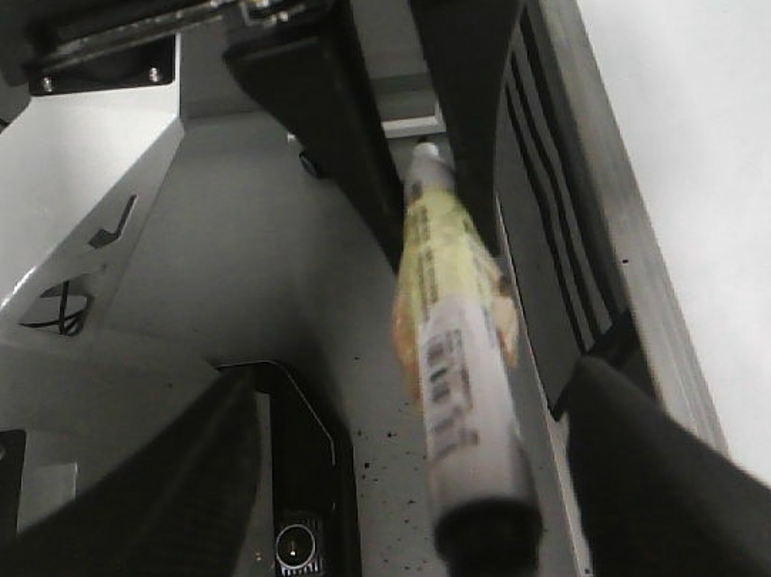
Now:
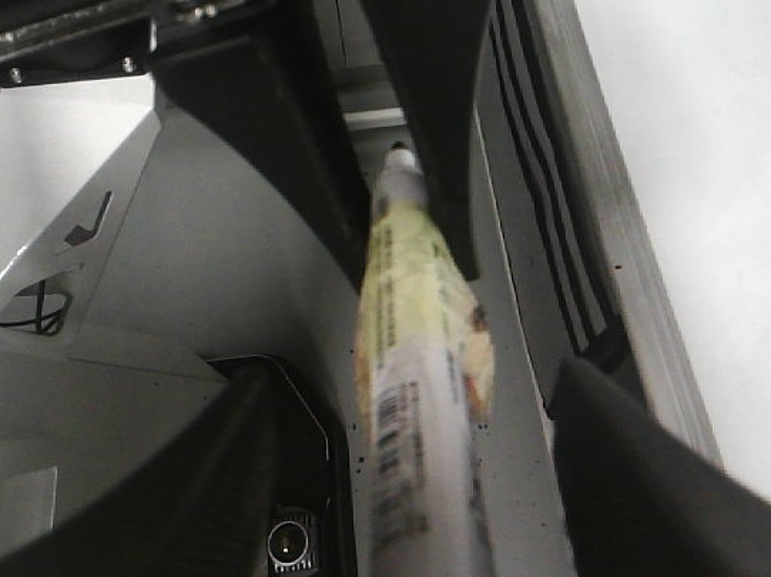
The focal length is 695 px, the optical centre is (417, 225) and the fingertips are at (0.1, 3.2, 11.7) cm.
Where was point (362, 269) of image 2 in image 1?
[400, 245]
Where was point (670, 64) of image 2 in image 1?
[672, 72]
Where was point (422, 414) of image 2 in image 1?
[466, 354]
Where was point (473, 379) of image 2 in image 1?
[503, 334]
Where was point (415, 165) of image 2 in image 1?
[441, 155]
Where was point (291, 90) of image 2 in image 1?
[347, 83]
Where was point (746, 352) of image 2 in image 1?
[745, 338]
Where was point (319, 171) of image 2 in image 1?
[372, 157]
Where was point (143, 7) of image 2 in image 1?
[215, 14]
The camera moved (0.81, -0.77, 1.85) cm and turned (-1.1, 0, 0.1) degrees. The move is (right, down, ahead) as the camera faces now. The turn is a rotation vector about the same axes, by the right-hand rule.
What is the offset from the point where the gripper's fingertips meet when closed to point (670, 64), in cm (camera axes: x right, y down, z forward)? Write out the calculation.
Same point in image 1: (672, 72)
Lens distortion: small
With the camera's turn undone = (672, 72) rotated by (1.1, 0, -0.1) degrees = (673, 58)
Parallax in y = 58 - 64 = -6 px, too small to triangulate
Depth ≈ 28.8 cm
Right of the camera = (x - centre x) · depth / focal length = (670 - 417) · 28.8 / 695 = 10.5 cm
Down from the camera = (y - centre y) · depth / focal length = (64 - 225) · 28.8 / 695 = -6.7 cm
Offset = (right, down, depth) - fingertips = (10.5, -6.7, 28.8) - (0.1, 3.2, 11.7) = (10.4, -9.9, 17.1) cm
Between the fingers? no
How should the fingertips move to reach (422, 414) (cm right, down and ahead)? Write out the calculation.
Same point in image 1: (466, 354)
Lens distortion: small
With the camera's turn undone = (466, 354) rotated by (1.1, 0, -0.1) degrees = (466, 340)
Parallax in y = 340 - 414 = -74 px
Pixels from centre = 340 - 225 = 115 px
Depth = (focal length · move down - pixels from centre · move ahead) / parallax = (695 · (-0.77) - 115 · 1.85) / (-74) = (-535.15 - 212.75) / (-74) = -747.9 / (-74) = 10.1 cm
Right of the camera = (x - centre x) · depth / focal length = (422 - 417) · 10.1 / 695 = 0.1 cm
Down from the camera = (y - centre y) · depth / focal length = (414 - 225) · 10.1 / 695 = 2.7 cm
Offset = (right, down, depth) - fingertips = (0.1, 2.7, 10.1) - (0.1, 3.2, 11.7) = (0.0, -0.5, -1.6) cm
Between the fingers? yes
